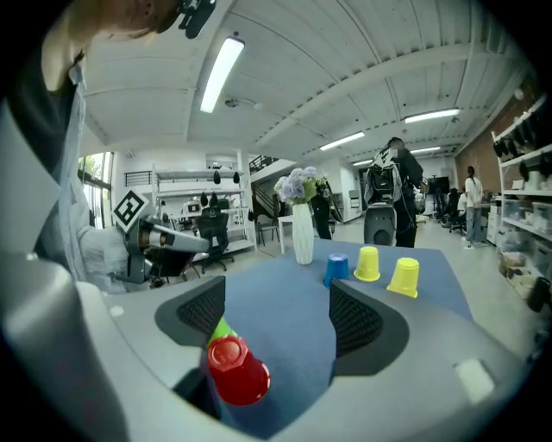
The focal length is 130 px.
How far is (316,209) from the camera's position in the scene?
2.17 m

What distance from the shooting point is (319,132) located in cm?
299.5

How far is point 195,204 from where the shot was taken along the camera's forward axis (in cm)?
234.4

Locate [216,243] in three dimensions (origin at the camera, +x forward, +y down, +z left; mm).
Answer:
(2065, 490, 1015)

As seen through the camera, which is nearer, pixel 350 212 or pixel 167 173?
pixel 167 173

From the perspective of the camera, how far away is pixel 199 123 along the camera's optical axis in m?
2.20

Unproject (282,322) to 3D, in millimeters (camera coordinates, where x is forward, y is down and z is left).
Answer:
(206, 204, -11)

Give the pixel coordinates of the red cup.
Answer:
(235, 370)

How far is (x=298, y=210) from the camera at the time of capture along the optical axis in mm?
435

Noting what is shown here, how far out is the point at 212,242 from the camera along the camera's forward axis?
6.603 feet

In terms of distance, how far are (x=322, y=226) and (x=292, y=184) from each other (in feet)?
6.28

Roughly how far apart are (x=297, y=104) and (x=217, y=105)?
1.51 meters

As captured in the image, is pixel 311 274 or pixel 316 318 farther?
pixel 311 274

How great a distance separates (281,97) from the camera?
6.081ft

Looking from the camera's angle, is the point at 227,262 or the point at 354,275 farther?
the point at 227,262

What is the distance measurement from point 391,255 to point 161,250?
0.67m

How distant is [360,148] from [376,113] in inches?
84.69

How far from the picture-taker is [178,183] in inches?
260.06
